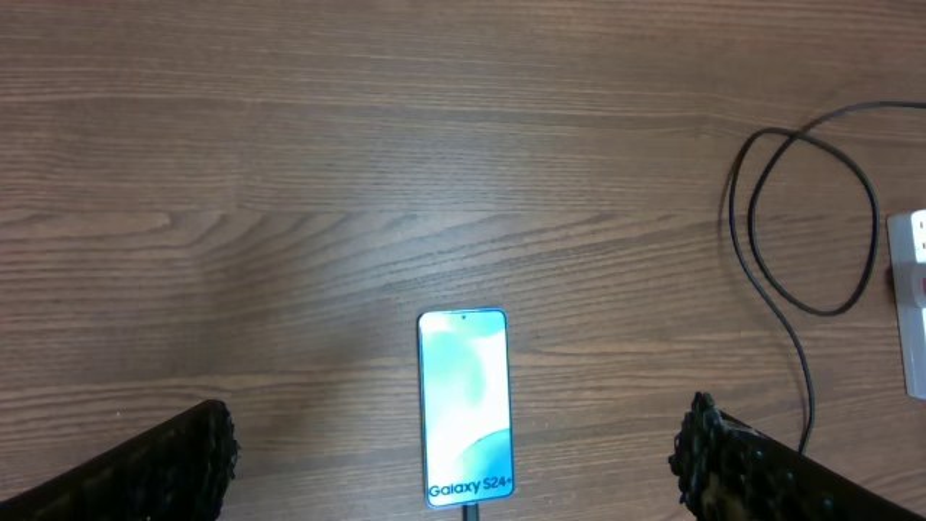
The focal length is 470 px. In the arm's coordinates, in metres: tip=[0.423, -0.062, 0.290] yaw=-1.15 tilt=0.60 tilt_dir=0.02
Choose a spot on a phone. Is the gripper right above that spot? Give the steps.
Phone: pixel (468, 442)
Going straight down, the gripper lands at: (366, 333)
Gap right in the picture ~ 0.084 m
Gap up in the picture ~ -0.089 m
Picture right, in the arm's axes = (cos(yaw), sin(yaw)) = (cos(-1.15), sin(-1.15)) = (0.408, -0.913)
Picture up, in the arm's axes = (-sin(yaw), cos(yaw)) = (0.913, 0.408)
Move = gap right * picture right + gap up * picture up = 0.084 * (0.408, -0.913) + (-0.089) * (0.913, 0.408) = (-0.047, -0.113) m
Target = tip + move = (0.423, -0.062) + (-0.047, -0.113) = (0.376, -0.175) m
Distance to move = sqrt((-0.047)**2 + (-0.113)**2) = 0.122 m
Lined up (within 0.02 m)? 0.122 >= 0.02, so no
